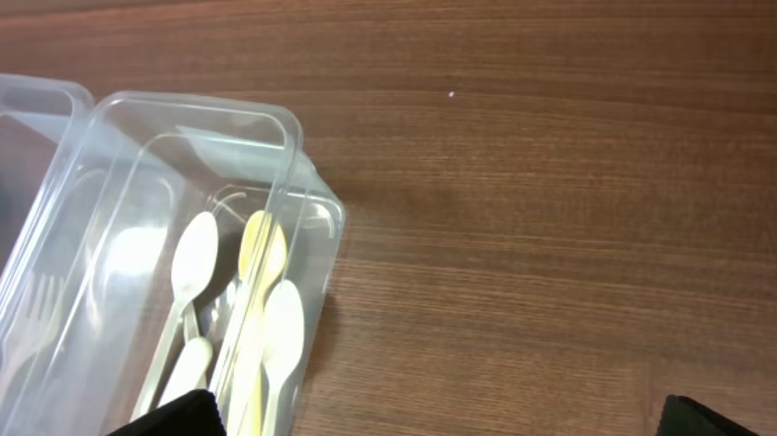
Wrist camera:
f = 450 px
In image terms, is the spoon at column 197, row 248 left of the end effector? Yes
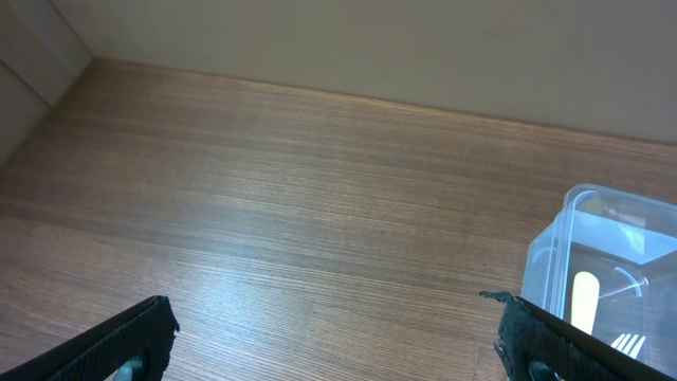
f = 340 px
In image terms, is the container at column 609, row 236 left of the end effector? No
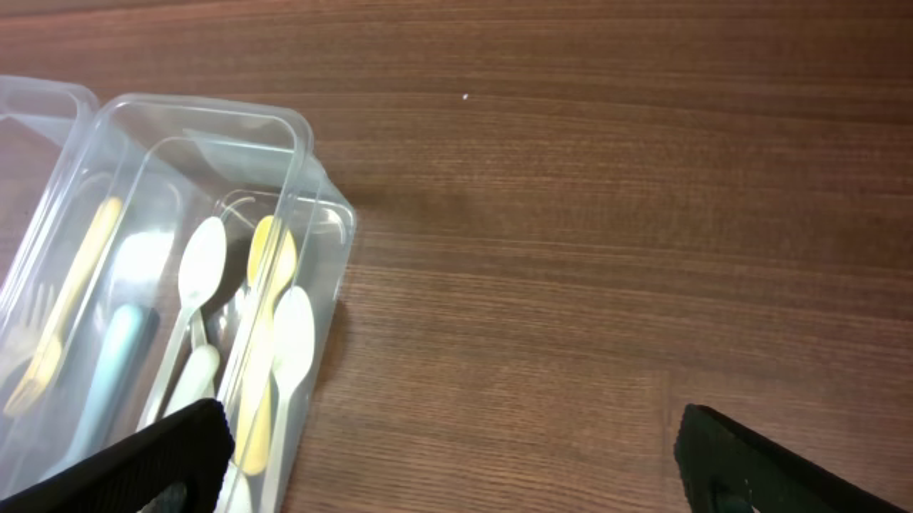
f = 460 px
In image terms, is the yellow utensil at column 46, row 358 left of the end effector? Yes
